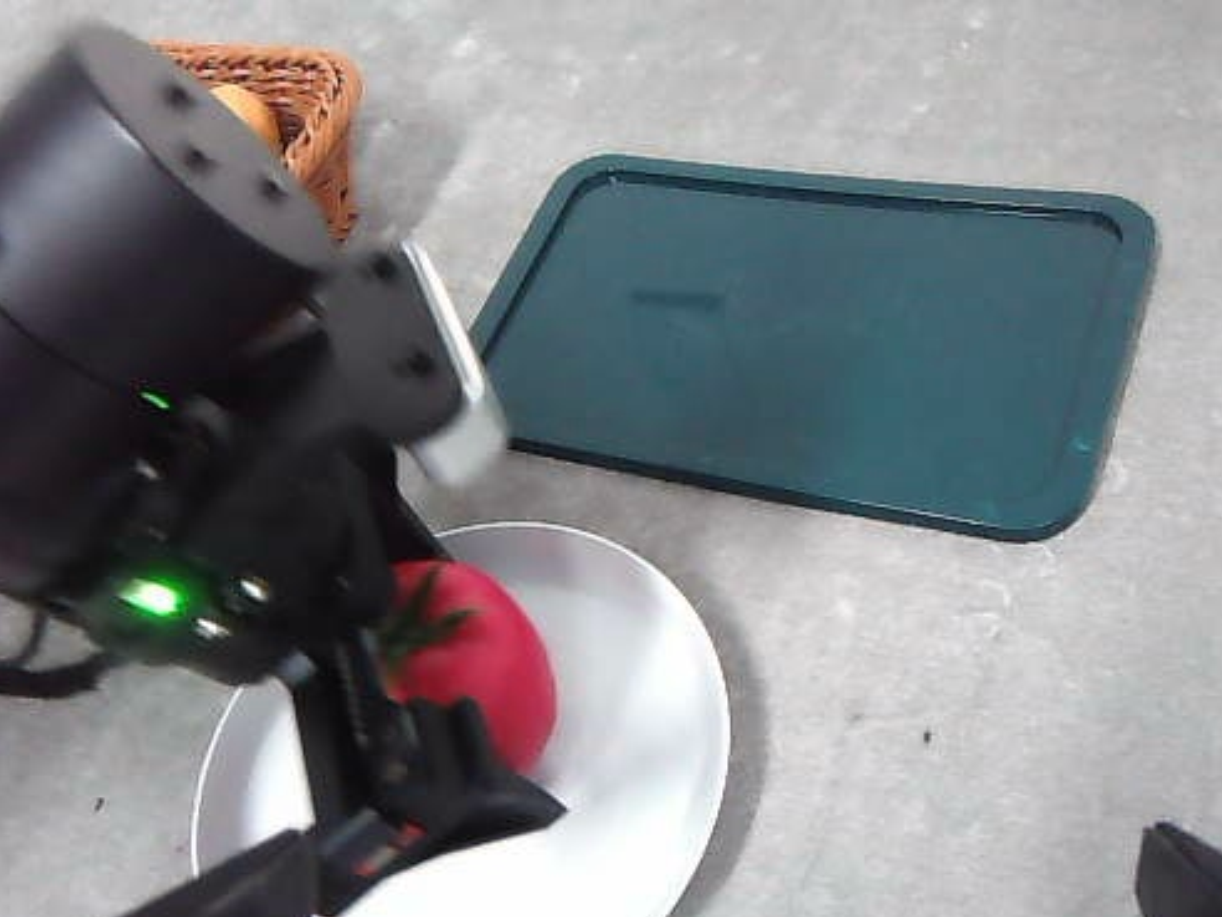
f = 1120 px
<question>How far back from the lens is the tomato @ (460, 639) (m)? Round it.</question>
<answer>Roughly 0.32 m</answer>
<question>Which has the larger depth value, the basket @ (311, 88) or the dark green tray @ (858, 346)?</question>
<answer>The basket</answer>
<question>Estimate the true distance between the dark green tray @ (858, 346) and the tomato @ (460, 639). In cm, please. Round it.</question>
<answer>Roughly 21 cm</answer>
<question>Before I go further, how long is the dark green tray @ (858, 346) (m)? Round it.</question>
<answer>Roughly 0.27 m</answer>
